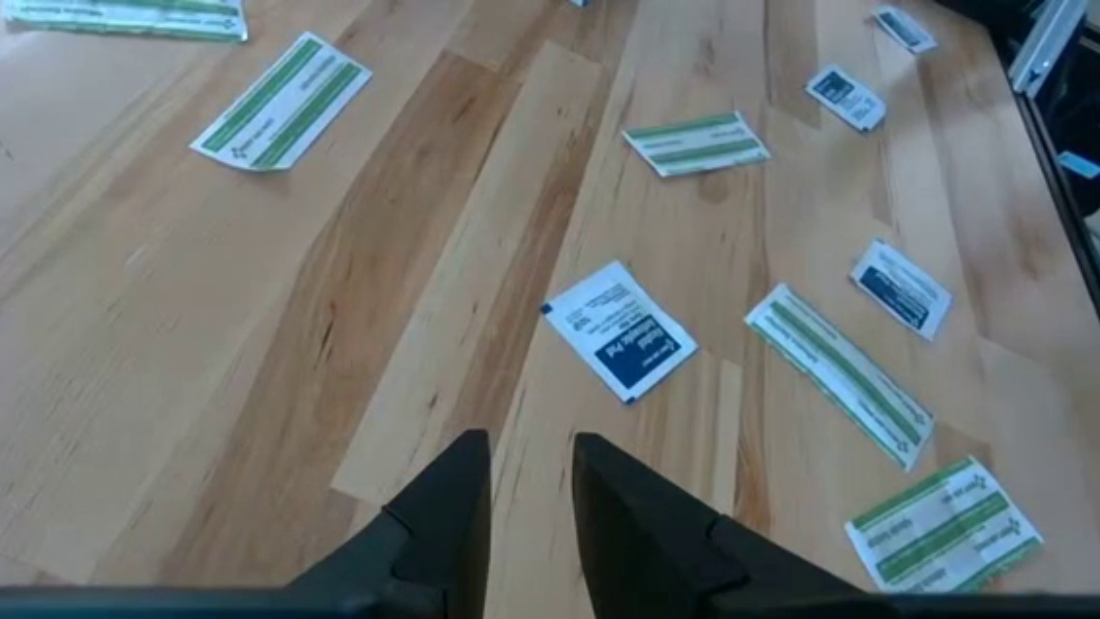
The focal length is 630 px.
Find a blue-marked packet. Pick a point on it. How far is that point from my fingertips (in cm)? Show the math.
Where the fingertips would meet: at (543, 466), depth ≈ 11.0 cm
Blue-marked packet: at (629, 341), depth ≈ 25.0 cm
Ahead = object depth − fingertip depth = 25.0 − 11.0 = 14.0 cm
Right of the fingertips ≈ 4.7 cm
Down from the fingertips ≈ -2.5 cm
Straight-line distance = √(ahead² + right² + down²) = √(14.0² + 4.7² + (-2.5)²) = 15.0 cm
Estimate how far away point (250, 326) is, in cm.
20.6
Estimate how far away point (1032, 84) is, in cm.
51.2
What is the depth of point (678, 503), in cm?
7.8
